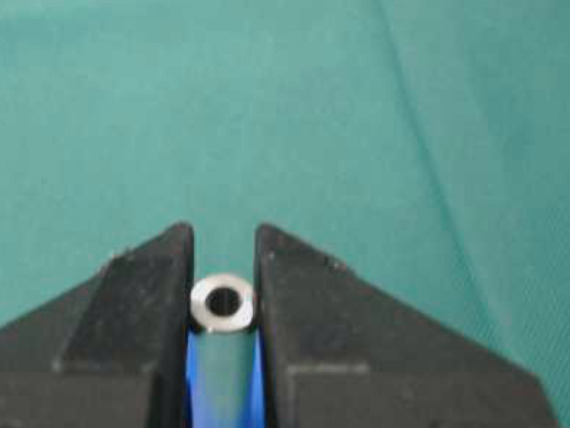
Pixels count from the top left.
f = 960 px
How far does pixel (363, 111) lie from the point of view of this shot? Answer: 297 mm
How far is pixel (486, 175) from me, looking through this camera? Answer: 286 mm
Work out how far pixel (486, 175) is from pixel (160, 134). Answer: 98 mm
am i right that pixel (215, 137) is further from camera than pixel (481, 349)
(Y/N) Answer: Y
Camera distance of pixel (216, 9)? Answer: 317 mm
what is distance of pixel (401, 161) to the camera Answer: 288 mm
I need to know if pixel (160, 134) is closer than 600 mm to the camera. (Y/N) Answer: Y
